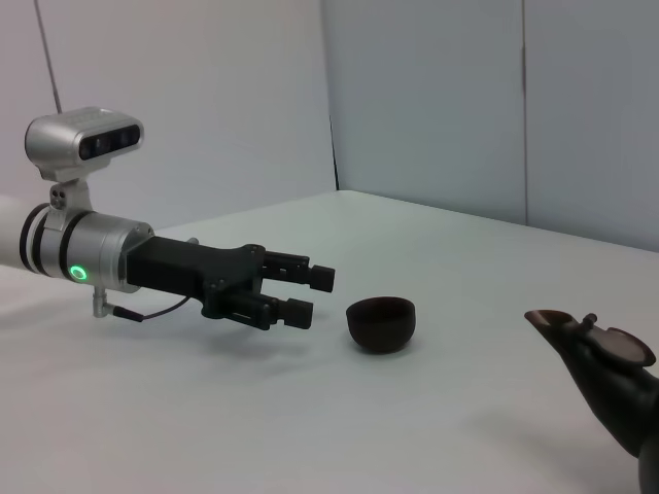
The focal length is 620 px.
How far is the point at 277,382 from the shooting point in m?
0.428

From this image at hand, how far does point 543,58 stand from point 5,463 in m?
0.609

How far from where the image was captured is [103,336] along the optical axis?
53.4cm

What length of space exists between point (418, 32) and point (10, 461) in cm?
66.7

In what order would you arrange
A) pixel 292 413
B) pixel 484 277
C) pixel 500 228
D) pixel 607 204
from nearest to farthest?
pixel 292 413
pixel 484 277
pixel 607 204
pixel 500 228

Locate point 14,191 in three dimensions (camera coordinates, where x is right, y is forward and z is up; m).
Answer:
(-0.401, 0.786, 0.071)

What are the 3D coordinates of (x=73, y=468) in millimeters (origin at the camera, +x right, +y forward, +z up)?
(-148, 354, -124)

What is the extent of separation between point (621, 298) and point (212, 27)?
644 mm

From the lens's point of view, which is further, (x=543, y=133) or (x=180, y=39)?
(x=180, y=39)

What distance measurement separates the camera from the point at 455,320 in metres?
0.500

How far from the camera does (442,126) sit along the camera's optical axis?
0.819m

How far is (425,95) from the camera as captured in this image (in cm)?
82.6

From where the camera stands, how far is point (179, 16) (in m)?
0.845

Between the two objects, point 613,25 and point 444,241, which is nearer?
point 613,25

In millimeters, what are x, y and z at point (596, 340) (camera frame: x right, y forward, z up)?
(107, 259, -38)

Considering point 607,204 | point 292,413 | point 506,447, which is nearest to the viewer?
point 506,447

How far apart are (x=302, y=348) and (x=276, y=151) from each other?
548mm

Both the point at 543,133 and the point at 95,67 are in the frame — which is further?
the point at 95,67

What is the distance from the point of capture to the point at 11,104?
76.2cm

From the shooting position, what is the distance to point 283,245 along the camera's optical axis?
756mm

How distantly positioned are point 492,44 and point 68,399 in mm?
573

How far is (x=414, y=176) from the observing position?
889 millimetres

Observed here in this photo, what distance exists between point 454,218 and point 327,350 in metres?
0.393
